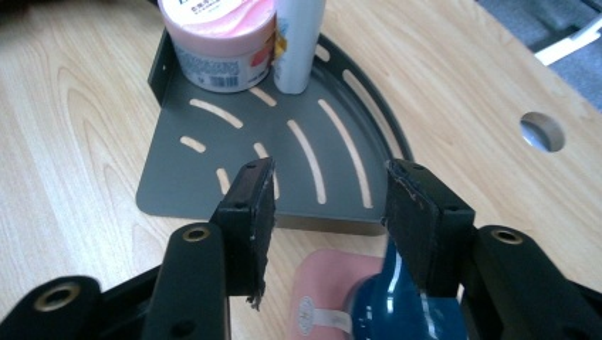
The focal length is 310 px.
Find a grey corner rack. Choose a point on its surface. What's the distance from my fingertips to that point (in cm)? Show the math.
Where the fingertips would meet: at (324, 187), depth: about 11.2 cm
Grey corner rack: at (327, 131), depth: about 29.5 cm
Ahead = object depth - fingertip depth = 29.5 - 11.2 = 18.3 cm
Right of the fingertips: about 1.7 cm
Down from the fingertips: about -4.3 cm
Total distance = sqrt(ahead^2 + right^2 + down^2) = sqrt(18.3^2 + 1.7^2 + (-4.3)^2) = 18.9 cm
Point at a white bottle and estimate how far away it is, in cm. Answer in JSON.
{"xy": [300, 53], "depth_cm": 25.4}
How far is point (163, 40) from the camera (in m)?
0.266
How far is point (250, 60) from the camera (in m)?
0.265
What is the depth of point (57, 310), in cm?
5.1
